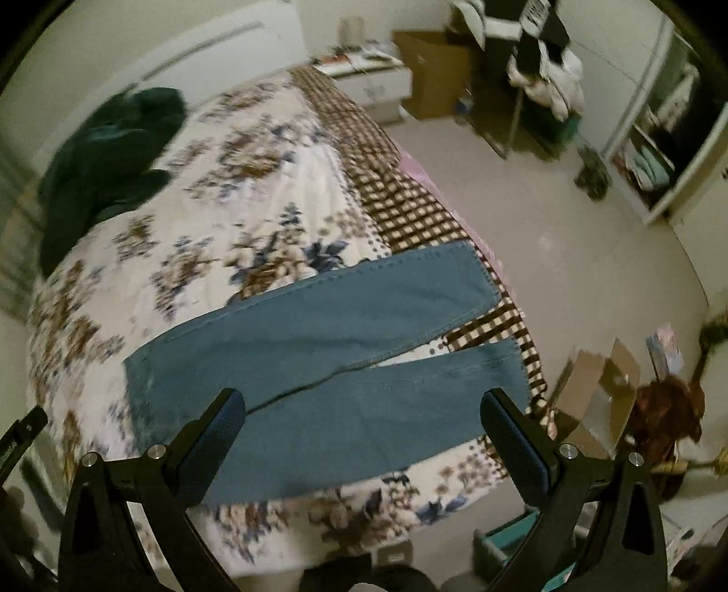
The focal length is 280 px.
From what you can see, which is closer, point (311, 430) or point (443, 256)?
point (311, 430)

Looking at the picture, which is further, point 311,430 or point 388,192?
point 388,192

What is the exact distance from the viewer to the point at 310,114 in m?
0.820

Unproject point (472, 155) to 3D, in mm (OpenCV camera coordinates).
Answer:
(651, -856, 1447)

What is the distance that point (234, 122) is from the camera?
2.857 ft

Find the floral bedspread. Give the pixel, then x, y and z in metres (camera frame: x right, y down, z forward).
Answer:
[204, 191], at (-0.470, -0.314, 0.693)

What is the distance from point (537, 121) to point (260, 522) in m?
2.493

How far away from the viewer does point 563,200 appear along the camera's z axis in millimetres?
1290

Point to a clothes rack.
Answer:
(542,68)

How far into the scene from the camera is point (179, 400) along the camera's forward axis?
0.443m

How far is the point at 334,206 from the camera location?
601 mm

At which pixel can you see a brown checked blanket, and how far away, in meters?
(400, 191), 0.614 meters

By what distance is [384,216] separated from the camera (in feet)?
1.932

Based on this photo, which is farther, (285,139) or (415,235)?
(285,139)

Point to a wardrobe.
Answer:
(661, 136)

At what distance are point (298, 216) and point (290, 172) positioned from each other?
0.169 metres

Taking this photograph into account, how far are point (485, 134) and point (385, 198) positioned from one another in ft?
4.830

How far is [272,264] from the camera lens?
557 mm

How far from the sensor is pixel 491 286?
51.0 centimetres

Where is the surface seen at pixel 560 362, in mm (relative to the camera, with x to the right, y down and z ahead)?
(810, 265, 921)

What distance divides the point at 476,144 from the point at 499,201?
1.696 ft
